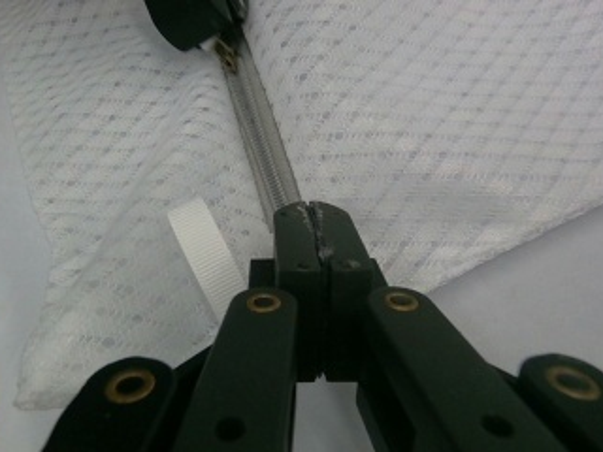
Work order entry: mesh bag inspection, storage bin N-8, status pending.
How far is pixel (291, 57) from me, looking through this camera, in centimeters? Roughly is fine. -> 14 centimetres
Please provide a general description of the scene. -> A white mesh fabric item with a grey zipper lies on a pale surface, with a short white ribbon strip near the zipper. Dark gripper jaws with brass-coloured rings at their joints extend from the bottom of the view towards the zipper. Another dark, rounded object is partly visible at the top.
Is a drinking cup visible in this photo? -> No, there is no drinking cup visible in the photo.
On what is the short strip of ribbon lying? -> On the white mesh fabric
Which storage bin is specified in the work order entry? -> The work order entry specifies storage bin N-8.
